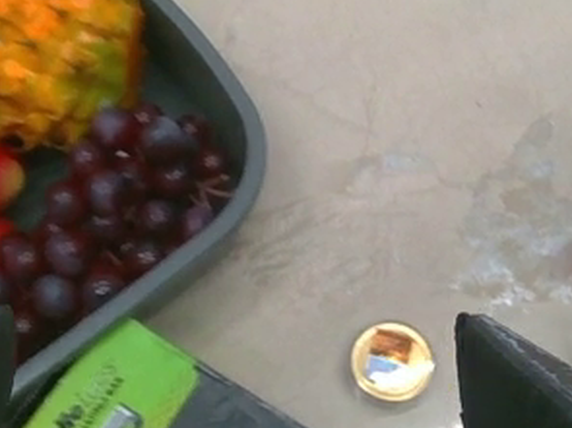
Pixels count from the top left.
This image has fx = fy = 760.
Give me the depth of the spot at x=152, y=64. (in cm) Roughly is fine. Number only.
44
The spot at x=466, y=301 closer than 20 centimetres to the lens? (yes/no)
no
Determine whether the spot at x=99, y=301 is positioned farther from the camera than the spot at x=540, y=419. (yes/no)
yes
